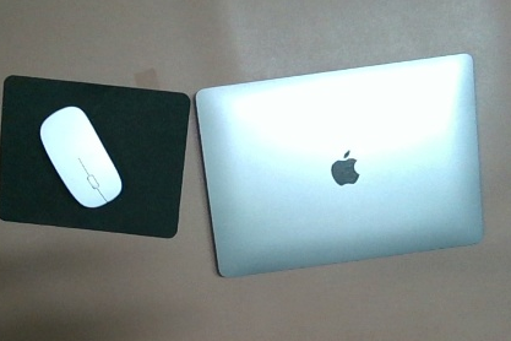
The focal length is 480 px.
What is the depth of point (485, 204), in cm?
53.6
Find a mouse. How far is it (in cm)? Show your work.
Position in the image: (79, 157)
Edges: (54, 112), (105, 204)
Size in the image = √((105 - 54)² + (204 - 112)²) = 105 px
True size ≈ 11.3 cm
Distance from the camera = focal length × true size / size in the image = 480 × 11.3 / 105 = 51.7 cm
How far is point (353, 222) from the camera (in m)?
0.533
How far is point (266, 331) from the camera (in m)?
0.556
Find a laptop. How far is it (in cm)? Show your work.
Position in the image: (343, 164)
Edges: (207, 184), (477, 148)
Size in the image = √((477 - 207)² + (184 - 148)²) = 272 px
True size ≈ 30.2 cm
Distance from the camera = focal length × true size / size in the image = 480 × 30.2 / 272 = 53.3 cm
